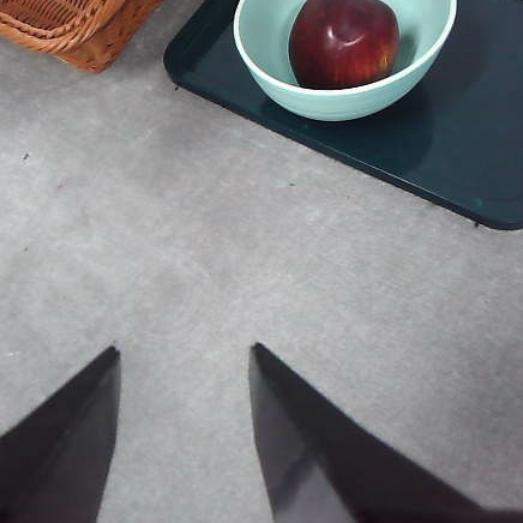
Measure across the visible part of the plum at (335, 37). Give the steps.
Actual size ≈ 6.1 cm
Opposite edges: (289, 37), (398, 37)
Size in pixels = 398 − 289 = 109 px
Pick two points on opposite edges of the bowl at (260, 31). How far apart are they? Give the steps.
Actual size ≈ 11.4 cm
Opposite edges: (234, 34), (449, 34)
Size in pixels = 449 − 234 = 215 px
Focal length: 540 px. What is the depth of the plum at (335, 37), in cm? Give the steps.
Distance from the camera = focal length × actual size ÷ size in pixels = 540 × 6.1 ÷ 109 = 30.2 cm
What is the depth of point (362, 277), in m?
0.297
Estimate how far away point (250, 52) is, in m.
0.322
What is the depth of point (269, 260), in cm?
31.6
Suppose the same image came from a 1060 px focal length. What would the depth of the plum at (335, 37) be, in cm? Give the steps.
Distance from the camera = focal length × actual size ÷ size in pixels = 1060 × 6.1 ÷ 109 = 59.3 cm
